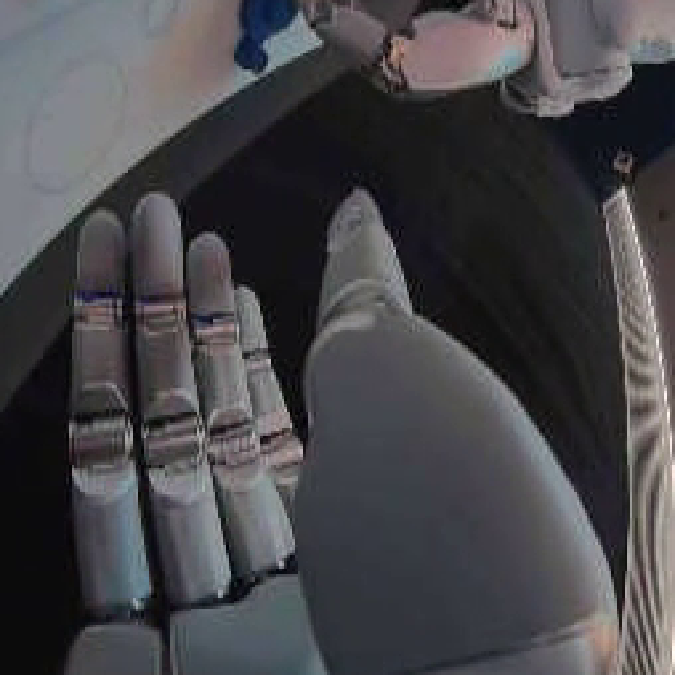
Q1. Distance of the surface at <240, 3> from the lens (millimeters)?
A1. That's 195 millimeters.

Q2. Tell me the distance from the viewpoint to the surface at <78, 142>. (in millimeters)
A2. 151 millimeters.

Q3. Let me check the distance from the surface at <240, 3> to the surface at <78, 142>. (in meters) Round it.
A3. Roughly 0.13 meters.

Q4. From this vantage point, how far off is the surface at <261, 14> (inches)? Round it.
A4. The depth is 8 inches.

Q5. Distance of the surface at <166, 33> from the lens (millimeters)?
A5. Somewhere near 159 millimeters.

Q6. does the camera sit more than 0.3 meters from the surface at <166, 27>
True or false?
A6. False.

